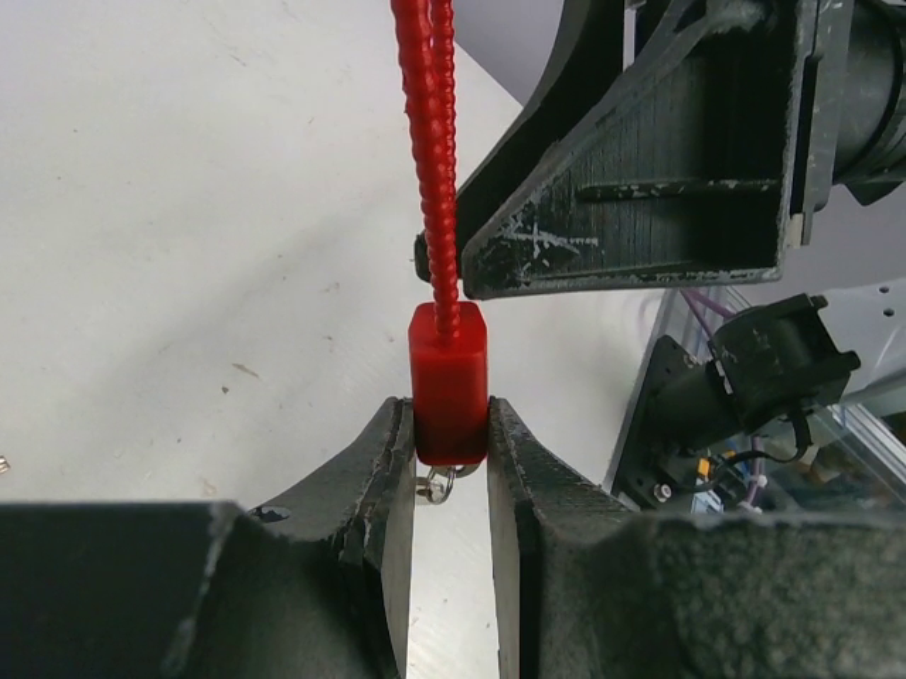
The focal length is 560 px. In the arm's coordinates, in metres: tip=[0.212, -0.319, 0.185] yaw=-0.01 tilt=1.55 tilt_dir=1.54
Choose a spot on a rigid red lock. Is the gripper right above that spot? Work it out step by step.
Rigid red lock: pixel (448, 367)
Where the gripper would land: (274, 565)
Offset right in the image ≈ -0.016 m, ignoring height (the point only appears right of the landing spot because of the viewpoint)
Offset up in the image ≈ -0.006 m, ignoring height (the point only appears above the landing spot because of the viewpoint)
Image right, in the arm's axes = (cos(yaw), sin(yaw)) = (cos(-0.01), sin(-0.01)) = (1.000, -0.010)
Image up, in the arm's axes = (-sin(yaw), cos(yaw)) = (0.010, 1.000)
Move = offset right × image right + offset up × image up = -0.016 × (1.000, -0.010) + (-0.006) × (0.010, 1.000) = (-0.016, -0.006) m
New position = tip + move = (0.212, -0.319) + (-0.016, -0.006) = (0.196, -0.325) m
Length of the move = √((-0.016)² + (-0.006)²) = 0.017 m
Lined up (within 0.02 m)? 0.017 < 0.02, so yes
